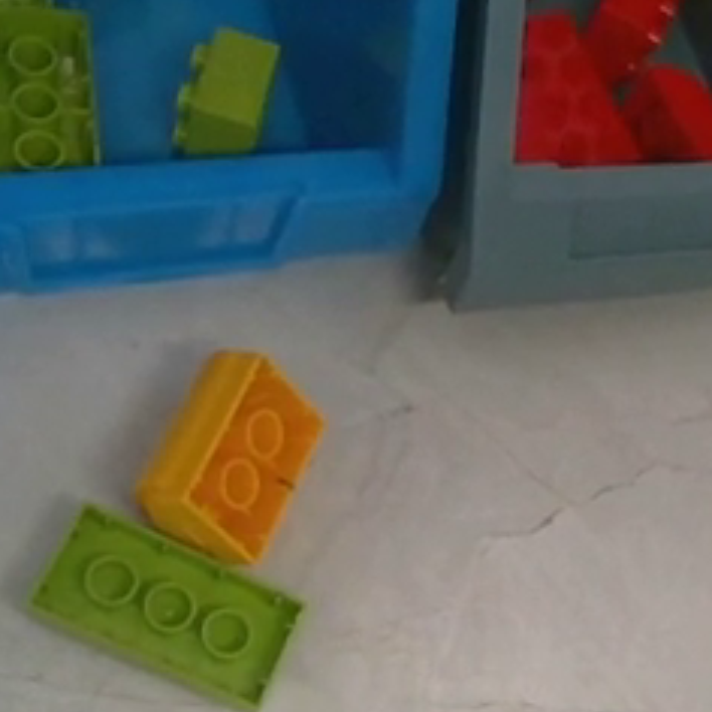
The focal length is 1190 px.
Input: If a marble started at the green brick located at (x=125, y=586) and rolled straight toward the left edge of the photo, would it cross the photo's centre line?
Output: No.
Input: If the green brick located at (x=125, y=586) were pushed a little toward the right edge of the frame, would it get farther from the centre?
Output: No.
